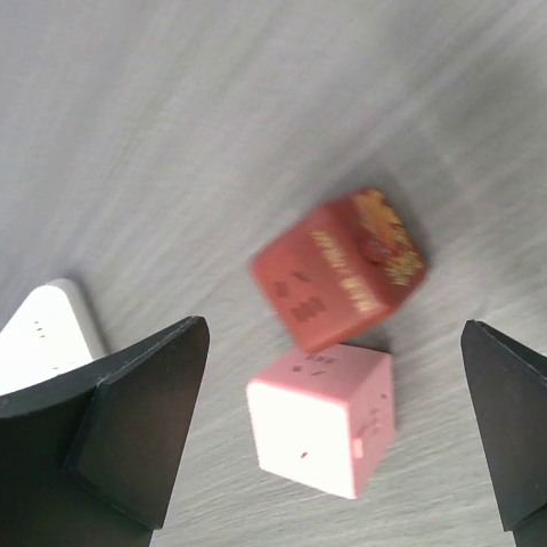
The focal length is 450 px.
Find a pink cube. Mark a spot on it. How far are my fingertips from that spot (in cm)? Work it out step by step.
Where the fingertips would meet: at (332, 327), depth ≈ 14.9 cm
Pink cube: at (320, 407), depth ≈ 21.5 cm
Ahead = object depth - fingertip depth = 21.5 - 14.9 = 6.6 cm
Right of the fingertips ≈ -0.7 cm
Down from the fingertips ≈ 4.7 cm
Total distance = √(ahead² + right² + down²) = √(6.6² + (-0.7)² + 4.7²) = 8.1 cm
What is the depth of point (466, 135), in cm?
20.2
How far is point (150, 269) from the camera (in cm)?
33.7
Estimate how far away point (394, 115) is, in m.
0.215
